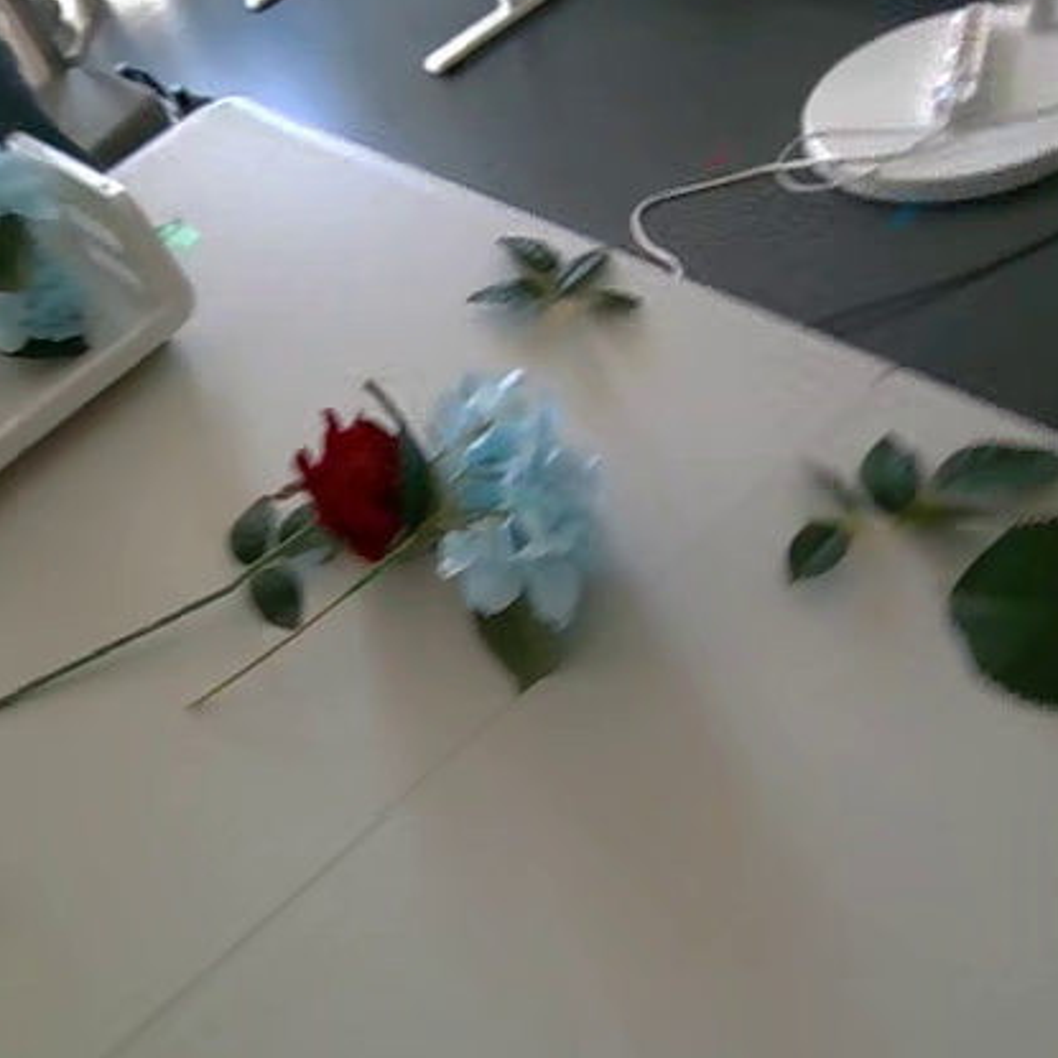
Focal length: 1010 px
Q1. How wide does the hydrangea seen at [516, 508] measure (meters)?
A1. about 0.084 meters

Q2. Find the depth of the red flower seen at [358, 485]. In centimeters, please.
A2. about 58.6 centimeters

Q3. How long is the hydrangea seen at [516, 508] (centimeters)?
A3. about 12.5 centimeters

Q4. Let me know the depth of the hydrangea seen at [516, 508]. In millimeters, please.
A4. about 515 millimeters

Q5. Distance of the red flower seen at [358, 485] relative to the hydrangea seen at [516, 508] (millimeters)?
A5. about 115 millimeters

